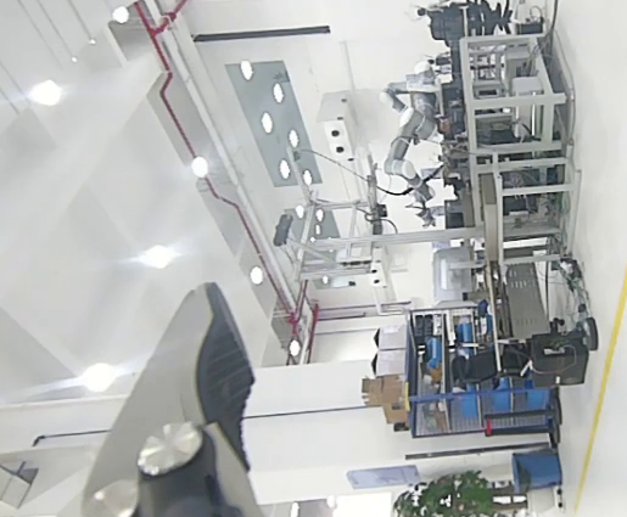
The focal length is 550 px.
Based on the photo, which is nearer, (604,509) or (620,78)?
(620,78)

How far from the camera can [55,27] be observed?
891.7 cm

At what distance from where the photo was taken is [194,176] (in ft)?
36.280

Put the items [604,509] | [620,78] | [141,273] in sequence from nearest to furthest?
[620,78]
[604,509]
[141,273]

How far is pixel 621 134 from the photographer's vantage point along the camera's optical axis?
2.666m

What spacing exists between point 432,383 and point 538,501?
6.797 ft

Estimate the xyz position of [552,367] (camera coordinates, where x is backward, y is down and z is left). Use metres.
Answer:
(-4.105, 0.904, -1.938)

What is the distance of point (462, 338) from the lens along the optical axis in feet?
18.975

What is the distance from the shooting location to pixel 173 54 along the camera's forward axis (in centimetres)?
1039.4

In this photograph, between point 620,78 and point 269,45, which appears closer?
point 620,78

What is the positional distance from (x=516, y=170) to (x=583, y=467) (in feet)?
8.947

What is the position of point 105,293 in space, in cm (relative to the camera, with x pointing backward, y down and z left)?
(-982.3, 53.0, 294.7)

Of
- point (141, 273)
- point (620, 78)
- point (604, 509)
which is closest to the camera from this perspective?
point (620, 78)

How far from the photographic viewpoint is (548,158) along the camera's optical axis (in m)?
3.915

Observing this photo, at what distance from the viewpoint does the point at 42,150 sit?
9.054 metres

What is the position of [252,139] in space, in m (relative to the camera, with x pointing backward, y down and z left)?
(-10.796, -2.214, 0.939)

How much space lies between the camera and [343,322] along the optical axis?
10.451 meters

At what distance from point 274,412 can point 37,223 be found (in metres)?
3.961

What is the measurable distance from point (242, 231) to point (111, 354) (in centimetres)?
313.2

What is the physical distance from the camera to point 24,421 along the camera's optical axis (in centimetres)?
725.8

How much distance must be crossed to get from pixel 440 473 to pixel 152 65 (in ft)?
26.362

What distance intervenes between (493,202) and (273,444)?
3.868 m
